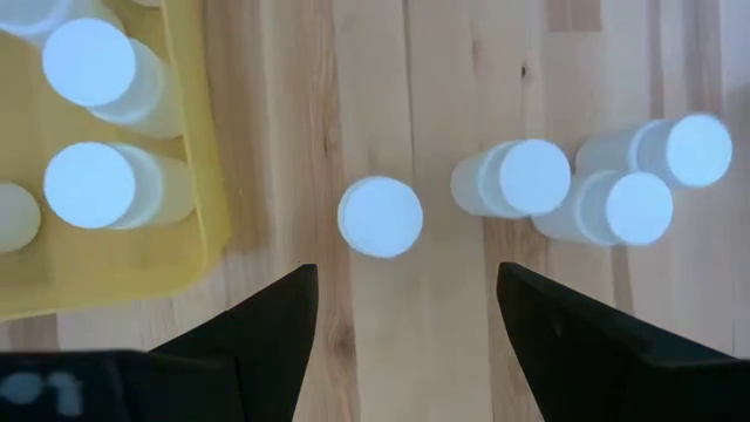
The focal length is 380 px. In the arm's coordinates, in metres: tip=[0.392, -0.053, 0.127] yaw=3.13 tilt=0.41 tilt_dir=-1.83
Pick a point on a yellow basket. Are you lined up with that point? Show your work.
Yellow basket: pixel (82, 269)
Where the gripper would land: (372, 255)
Error right in the image: about -0.172 m
Error up in the image: about -0.007 m
Image right, in the arm's axes = (cos(yaw), sin(yaw)) = (cos(3.13), sin(3.13)) = (-1.000, 0.012)
Image up, in the arm's axes = (-sin(yaw), cos(yaw)) = (-0.012, -1.000)
Move = error right * image right + error up * image up = -0.172 * (-1.000, 0.012) + (-0.007) * (-0.012, -1.000) = (0.172, 0.005) m
Goal = tip + move = (0.392, -0.053) + (0.172, 0.005) = (0.564, -0.048) m
Length of the move = sqrt(0.172^2 + 0.005^2) = 0.172 m
Lined up (within 0.02 m)? 0.172 >= 0.02, so no
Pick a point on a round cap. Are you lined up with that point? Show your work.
Round cap: pixel (379, 206)
Where the gripper would land: (372, 255)
Error right in the image: about -0.003 m
Error up in the image: about 0.026 m
Image right, in the arm's axes = (cos(yaw), sin(yaw)) = (cos(3.13), sin(3.13)) = (-1.000, 0.012)
Image up, in the arm's axes = (-sin(yaw), cos(yaw)) = (-0.012, -1.000)
Move = error right * image right + error up * image up = -0.003 * (-1.000, 0.012) + 0.026 * (-0.012, -1.000) = (0.003, -0.026) m
Goal = tip + move = (0.392, -0.053) + (0.003, -0.026) = (0.395, -0.079) m
Length of the move = sqrt(0.003^2 + (-0.026)^2) = 0.026 m
Lined up (within 0.02 m)? 0.026 >= 0.02, so no
